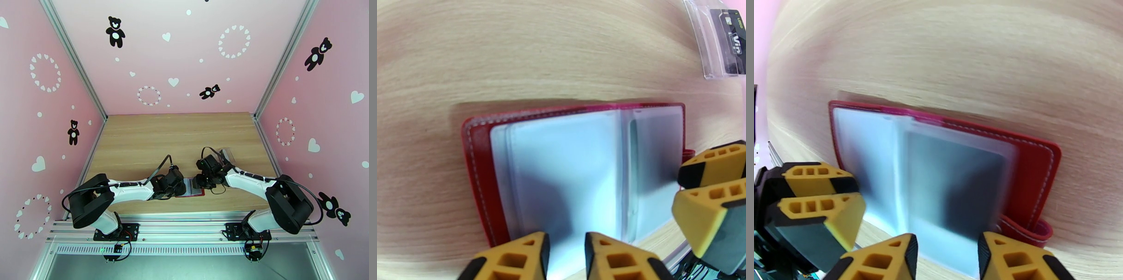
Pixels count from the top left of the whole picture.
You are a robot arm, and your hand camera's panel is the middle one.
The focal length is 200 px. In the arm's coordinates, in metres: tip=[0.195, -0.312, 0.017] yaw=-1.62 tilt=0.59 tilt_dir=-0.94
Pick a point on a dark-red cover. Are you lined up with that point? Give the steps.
Dark-red cover: at (476, 161)
Going straight down, the gripper lands at: (562, 233)
Gap right in the picture ≈ -0.039 m
Gap up in the picture ≈ 0.042 m
Picture right, in the arm's axes = (cos(yaw), sin(yaw)) = (cos(-1.62), sin(-1.62)) = (-0.049, -0.999)
Picture up, in the arm's axes = (-sin(yaw), cos(yaw)) = (0.999, -0.049)
Move = gap right × picture right + gap up × picture up = -0.039 × (-0.049, -0.999) + 0.042 × (0.999, -0.049) = (0.044, 0.037) m
Goal = tip + move = (0.195, -0.312) + (0.044, 0.037) = (0.239, -0.275) m
Length of the move = √(0.044² + 0.037²) = 0.057 m
Lined up (within 0.02 m)? 0.057 ≥ 0.02, so no
